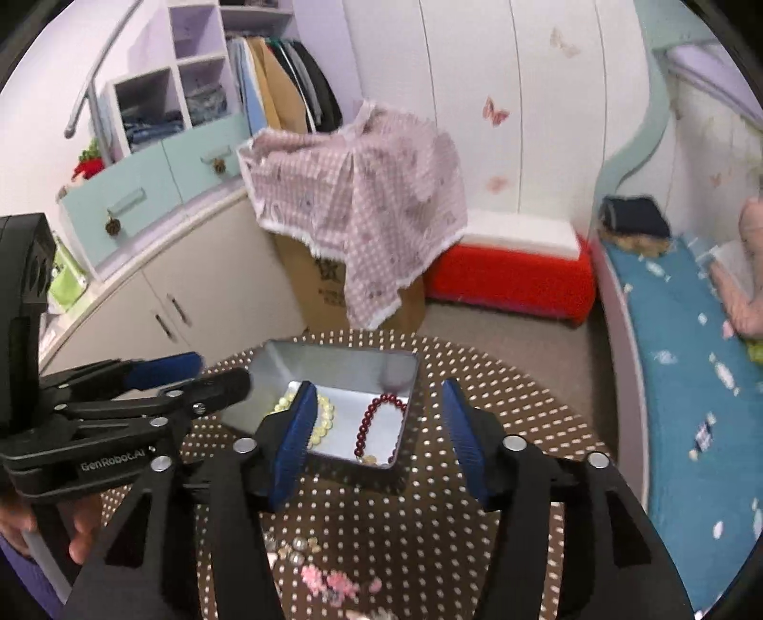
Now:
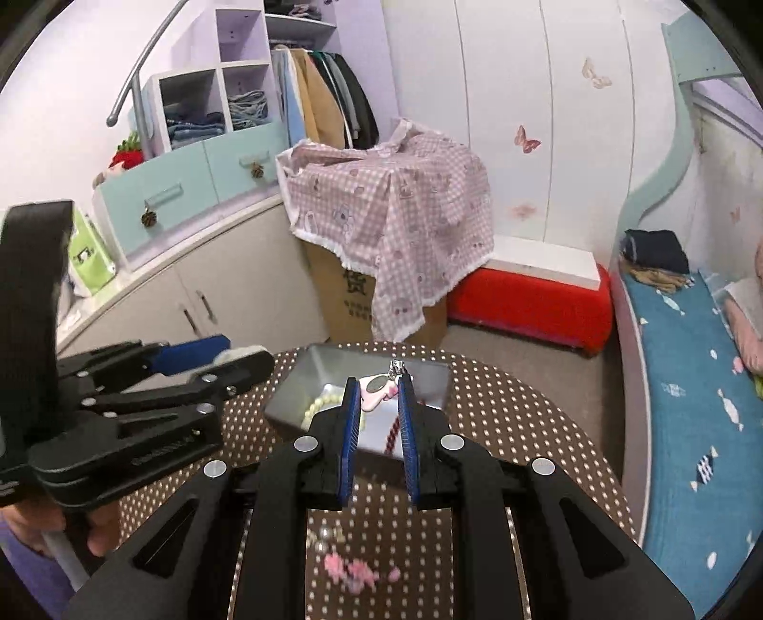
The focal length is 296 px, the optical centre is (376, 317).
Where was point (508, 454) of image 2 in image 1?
hidden
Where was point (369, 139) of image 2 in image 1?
[333, 123]
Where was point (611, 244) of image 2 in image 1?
[589, 212]
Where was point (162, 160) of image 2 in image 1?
[122, 166]
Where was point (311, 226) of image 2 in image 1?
[278, 216]
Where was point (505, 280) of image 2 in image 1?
[481, 254]
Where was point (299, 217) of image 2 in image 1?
[264, 208]
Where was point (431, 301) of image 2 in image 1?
[406, 282]
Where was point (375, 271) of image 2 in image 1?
[345, 256]
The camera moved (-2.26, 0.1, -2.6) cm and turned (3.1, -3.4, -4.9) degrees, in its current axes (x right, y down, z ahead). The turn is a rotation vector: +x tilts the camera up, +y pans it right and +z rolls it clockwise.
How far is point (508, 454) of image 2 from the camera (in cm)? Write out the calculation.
Match in image 1: hidden, so can't triangulate
Estimated depth ≈ 23.2 cm
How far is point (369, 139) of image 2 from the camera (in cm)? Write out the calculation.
Match in image 1: (333, 123)
Lens distortion: too large to triangulate
Estimated depth ≈ 123.6 cm
